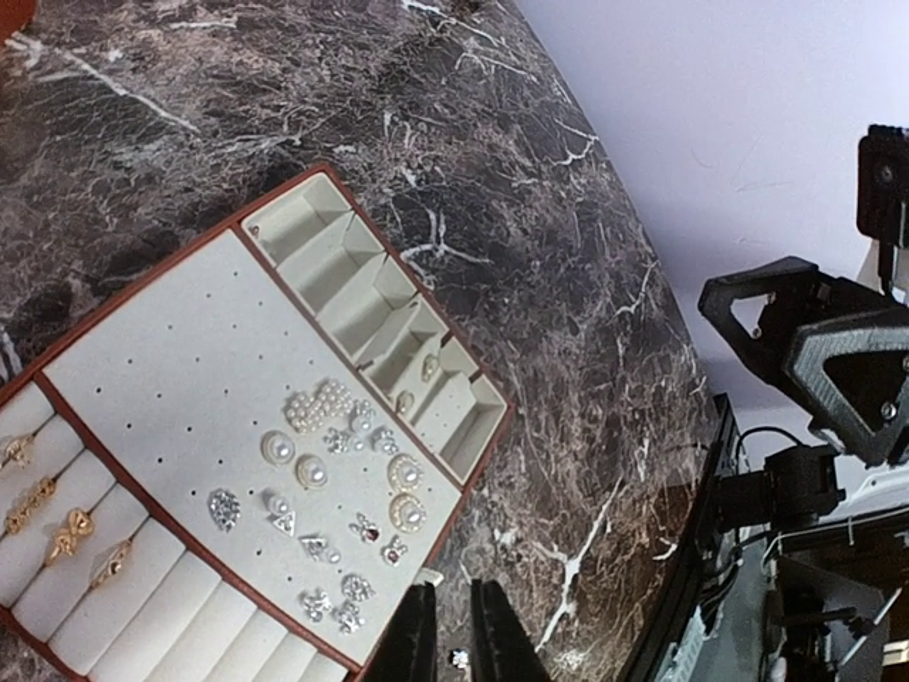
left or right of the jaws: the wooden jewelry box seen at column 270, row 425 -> left
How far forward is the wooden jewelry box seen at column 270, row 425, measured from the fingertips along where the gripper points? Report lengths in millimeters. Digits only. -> 71
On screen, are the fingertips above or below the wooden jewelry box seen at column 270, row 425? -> below
